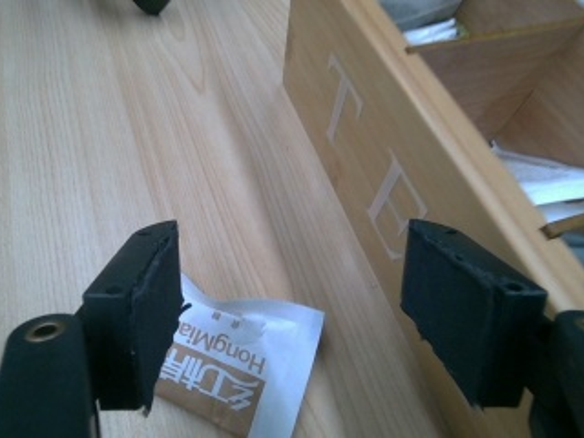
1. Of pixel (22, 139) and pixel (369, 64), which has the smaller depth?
pixel (369, 64)
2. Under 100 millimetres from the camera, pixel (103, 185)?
No
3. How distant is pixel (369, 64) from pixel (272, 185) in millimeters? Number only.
73
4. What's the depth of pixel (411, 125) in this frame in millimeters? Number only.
122
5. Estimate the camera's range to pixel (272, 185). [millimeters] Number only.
189
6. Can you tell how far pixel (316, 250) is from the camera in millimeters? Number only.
173
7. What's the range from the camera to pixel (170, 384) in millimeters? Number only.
130
